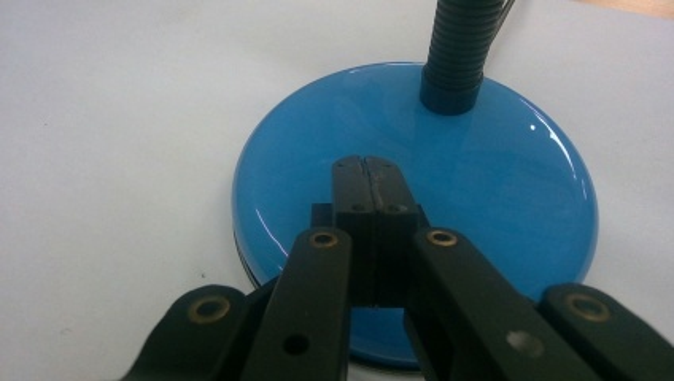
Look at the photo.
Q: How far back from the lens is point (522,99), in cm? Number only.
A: 14.9
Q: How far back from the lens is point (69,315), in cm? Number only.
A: 12.6
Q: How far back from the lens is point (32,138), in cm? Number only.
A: 18.4
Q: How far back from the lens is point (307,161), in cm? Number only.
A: 13.3
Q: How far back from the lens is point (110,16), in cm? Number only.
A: 26.5
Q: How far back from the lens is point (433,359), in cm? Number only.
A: 6.7
